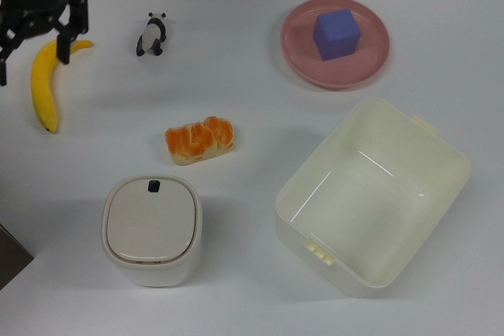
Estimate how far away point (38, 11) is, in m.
0.625
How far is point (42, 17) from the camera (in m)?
0.666
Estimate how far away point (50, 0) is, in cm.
62.4
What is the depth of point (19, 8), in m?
0.619
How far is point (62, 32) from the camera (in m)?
0.699
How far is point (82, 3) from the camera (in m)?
0.695
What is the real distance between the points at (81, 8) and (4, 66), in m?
0.121
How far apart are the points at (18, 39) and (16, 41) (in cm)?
0.4
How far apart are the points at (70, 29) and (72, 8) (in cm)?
3.5
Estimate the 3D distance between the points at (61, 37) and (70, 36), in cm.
1.7
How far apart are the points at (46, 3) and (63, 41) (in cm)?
10.9
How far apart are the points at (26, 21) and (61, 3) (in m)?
0.047
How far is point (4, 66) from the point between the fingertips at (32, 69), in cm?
5.5
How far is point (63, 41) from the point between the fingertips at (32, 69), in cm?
5.6
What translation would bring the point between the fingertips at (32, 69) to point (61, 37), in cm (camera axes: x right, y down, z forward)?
3.8, -4.4, 0.3
